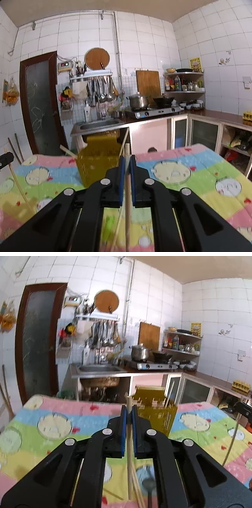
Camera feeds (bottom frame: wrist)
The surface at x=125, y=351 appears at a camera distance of 1.75 meters.
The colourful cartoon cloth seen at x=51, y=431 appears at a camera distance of 0.33 meters.
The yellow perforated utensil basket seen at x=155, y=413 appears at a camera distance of 0.34 meters.
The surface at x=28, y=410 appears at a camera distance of 0.38 meters.
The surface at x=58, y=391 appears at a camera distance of 1.49 meters.
